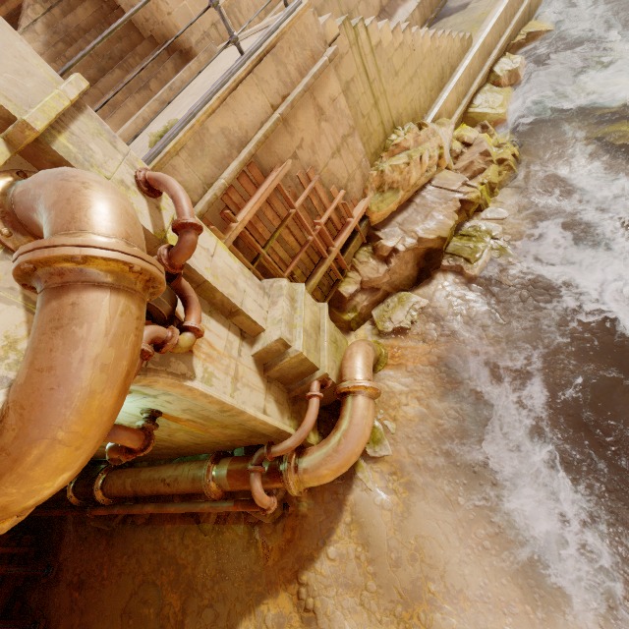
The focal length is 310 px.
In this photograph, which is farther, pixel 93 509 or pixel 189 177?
pixel 93 509

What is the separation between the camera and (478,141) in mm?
7887

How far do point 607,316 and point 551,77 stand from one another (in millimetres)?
9097

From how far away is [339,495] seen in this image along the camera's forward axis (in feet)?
16.5

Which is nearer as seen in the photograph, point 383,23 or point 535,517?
point 535,517

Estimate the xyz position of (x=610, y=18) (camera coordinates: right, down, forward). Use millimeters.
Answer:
(9503, -9503, 10086)

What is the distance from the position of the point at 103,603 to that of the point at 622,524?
8.78m

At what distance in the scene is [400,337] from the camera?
6.20 metres

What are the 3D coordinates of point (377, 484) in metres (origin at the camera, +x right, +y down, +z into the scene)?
(1.01, 2.71, 5.03)

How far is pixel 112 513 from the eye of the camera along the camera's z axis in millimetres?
5984

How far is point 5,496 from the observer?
5.21 feet

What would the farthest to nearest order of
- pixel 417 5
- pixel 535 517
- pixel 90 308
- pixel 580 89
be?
1. pixel 417 5
2. pixel 580 89
3. pixel 535 517
4. pixel 90 308

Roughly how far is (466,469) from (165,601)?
5.69 meters

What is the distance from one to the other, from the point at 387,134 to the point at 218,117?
13.5ft

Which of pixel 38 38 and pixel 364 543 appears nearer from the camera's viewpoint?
pixel 364 543

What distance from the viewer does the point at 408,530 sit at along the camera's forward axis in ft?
15.0

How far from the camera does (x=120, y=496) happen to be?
19.7 ft

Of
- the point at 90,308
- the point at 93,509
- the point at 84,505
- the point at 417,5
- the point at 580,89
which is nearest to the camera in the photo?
the point at 90,308

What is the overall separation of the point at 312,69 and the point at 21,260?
16.4ft

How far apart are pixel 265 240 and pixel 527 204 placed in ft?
19.2

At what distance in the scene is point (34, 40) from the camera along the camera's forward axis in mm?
5902

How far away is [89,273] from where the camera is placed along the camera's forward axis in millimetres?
1645

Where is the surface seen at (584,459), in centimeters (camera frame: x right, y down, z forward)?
(396, 213, 461)
